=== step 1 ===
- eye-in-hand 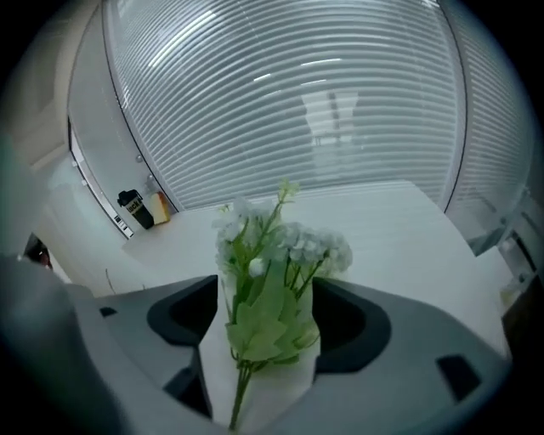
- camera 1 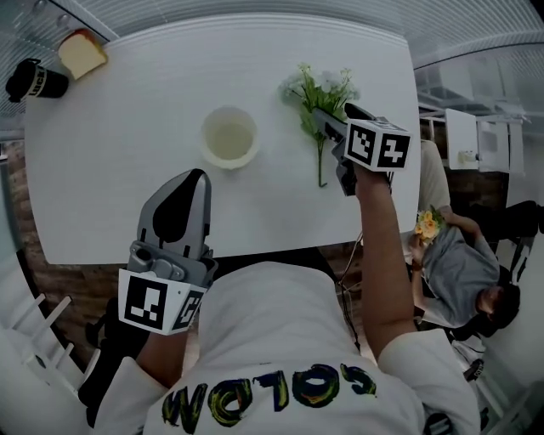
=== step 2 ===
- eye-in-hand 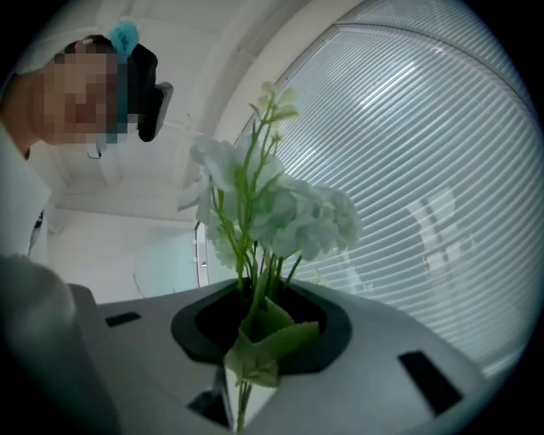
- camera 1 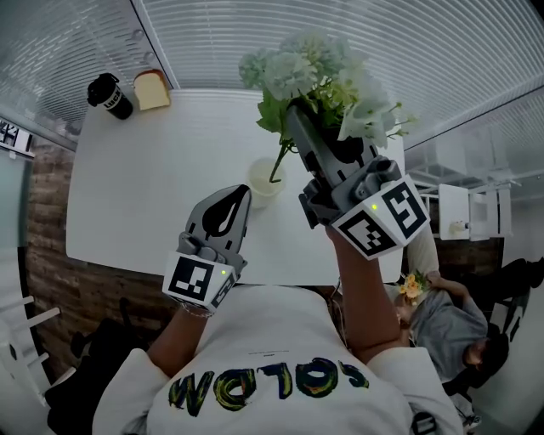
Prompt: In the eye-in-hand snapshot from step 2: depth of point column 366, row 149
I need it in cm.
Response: about 29.6 centimeters

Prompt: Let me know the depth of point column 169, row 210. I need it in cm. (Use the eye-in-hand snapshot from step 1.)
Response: about 50.2 centimeters

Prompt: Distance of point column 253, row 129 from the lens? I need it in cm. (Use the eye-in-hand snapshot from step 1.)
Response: about 28.0 centimeters

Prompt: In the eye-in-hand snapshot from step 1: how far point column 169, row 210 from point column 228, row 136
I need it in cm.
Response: about 44.4 centimeters

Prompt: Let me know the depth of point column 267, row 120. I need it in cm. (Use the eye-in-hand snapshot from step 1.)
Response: about 26.0 centimeters

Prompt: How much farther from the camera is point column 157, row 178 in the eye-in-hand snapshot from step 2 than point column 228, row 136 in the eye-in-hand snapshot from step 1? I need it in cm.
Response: 192.0 centimeters

